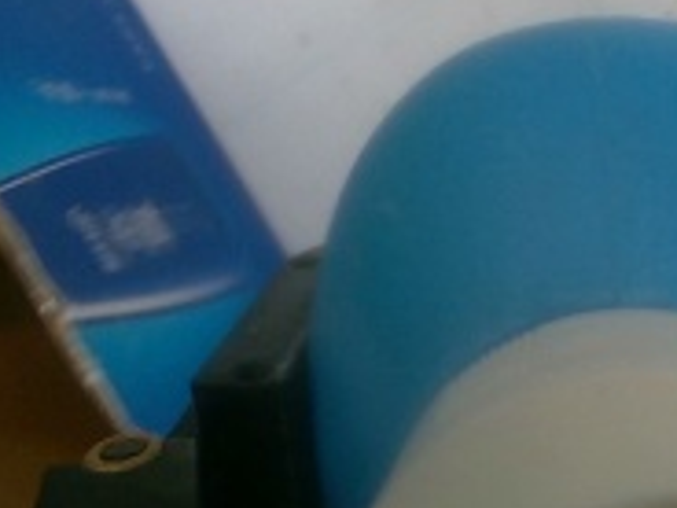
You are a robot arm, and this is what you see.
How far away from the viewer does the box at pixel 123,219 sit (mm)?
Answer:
274
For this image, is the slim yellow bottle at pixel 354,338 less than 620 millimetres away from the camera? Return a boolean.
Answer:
not visible
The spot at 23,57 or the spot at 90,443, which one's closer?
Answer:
spot at 23,57
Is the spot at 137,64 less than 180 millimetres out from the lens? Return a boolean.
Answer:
false
